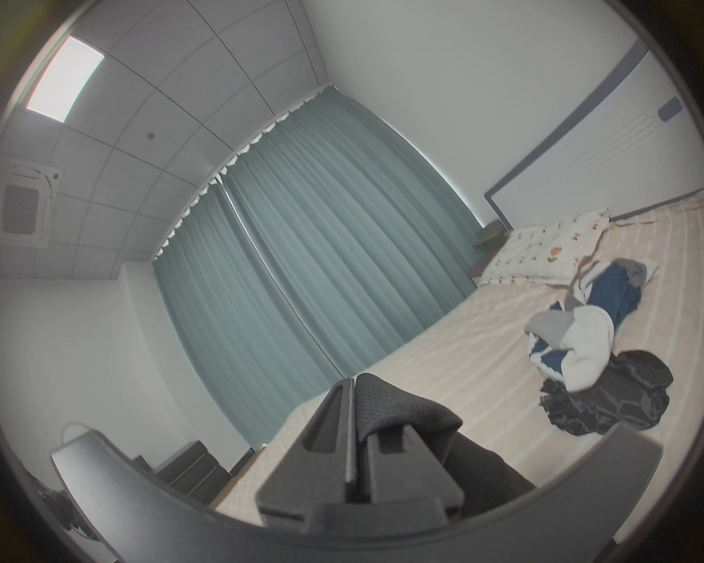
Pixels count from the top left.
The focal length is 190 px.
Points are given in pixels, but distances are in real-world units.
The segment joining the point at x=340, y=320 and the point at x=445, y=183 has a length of 1.45 m.
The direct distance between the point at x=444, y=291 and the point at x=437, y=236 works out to 0.45 m.
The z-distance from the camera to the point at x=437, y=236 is 1.44 m.
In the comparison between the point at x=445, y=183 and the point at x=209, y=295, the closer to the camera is the point at x=445, y=183.
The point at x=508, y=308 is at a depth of 0.63 m.
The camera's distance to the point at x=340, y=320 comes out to 1.54 m.
